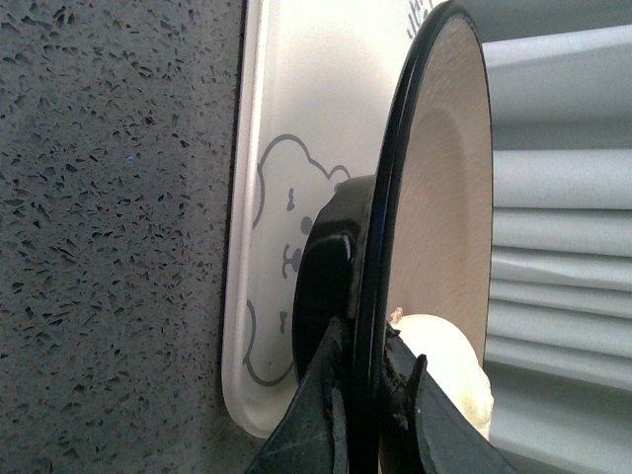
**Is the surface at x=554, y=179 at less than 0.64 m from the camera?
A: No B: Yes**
B

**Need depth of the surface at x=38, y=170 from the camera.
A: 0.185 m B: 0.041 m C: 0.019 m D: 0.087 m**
D

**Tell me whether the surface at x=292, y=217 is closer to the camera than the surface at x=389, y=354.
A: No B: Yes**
A

